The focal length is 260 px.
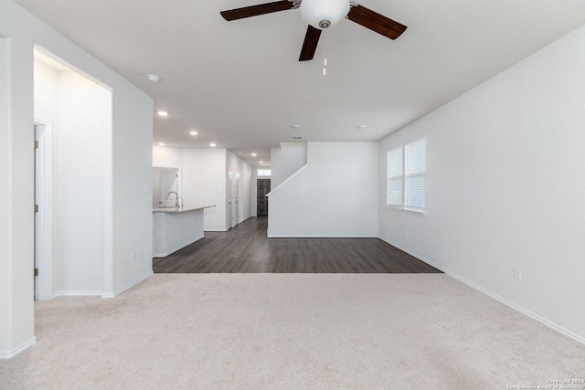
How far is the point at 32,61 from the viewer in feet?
6.81

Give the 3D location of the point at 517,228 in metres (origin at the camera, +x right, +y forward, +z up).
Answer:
(2.36, 2.73, -0.35)

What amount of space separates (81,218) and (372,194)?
19.8ft

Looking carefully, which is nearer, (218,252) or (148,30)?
(148,30)

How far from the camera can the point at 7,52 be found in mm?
1882

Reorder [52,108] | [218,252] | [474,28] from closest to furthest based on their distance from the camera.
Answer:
[474,28] → [52,108] → [218,252]

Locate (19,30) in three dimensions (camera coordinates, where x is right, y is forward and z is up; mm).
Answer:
(-2066, 1974, 1246)

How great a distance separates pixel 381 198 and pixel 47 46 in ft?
20.9

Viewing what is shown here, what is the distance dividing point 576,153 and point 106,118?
460 cm

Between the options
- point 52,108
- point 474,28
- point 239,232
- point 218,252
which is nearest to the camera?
point 474,28

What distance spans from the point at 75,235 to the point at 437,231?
4986mm

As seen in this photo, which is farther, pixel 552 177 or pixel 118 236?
pixel 118 236

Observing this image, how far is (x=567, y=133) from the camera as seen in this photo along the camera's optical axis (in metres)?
2.26

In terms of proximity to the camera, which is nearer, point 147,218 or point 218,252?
point 147,218

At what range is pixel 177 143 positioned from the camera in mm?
7375

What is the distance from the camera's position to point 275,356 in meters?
1.93

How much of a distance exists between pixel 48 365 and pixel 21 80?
6.83ft

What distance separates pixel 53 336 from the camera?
7.12 ft

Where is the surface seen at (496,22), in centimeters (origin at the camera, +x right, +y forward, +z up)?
(160, 205, 136)

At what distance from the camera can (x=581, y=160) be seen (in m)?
2.14

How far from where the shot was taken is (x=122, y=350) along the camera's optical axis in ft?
6.51

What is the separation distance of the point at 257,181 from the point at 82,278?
33.4 feet

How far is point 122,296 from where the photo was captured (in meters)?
3.02
